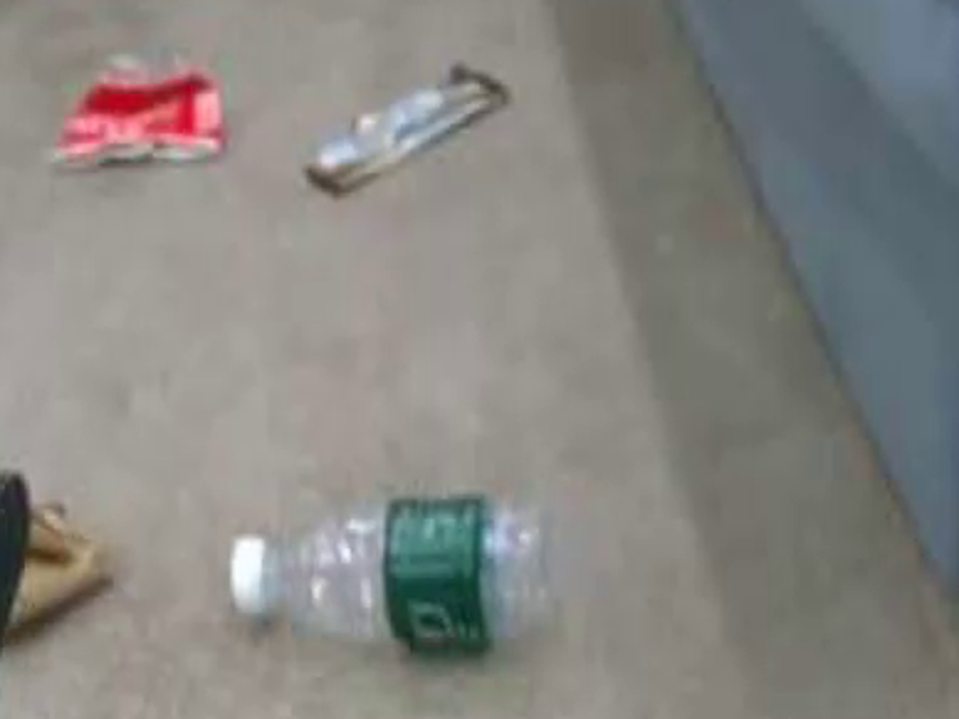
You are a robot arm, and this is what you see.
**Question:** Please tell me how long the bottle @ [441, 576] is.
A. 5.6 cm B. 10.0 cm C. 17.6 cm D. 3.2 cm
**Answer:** C.

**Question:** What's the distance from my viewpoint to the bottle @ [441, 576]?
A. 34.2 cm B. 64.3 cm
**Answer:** B.

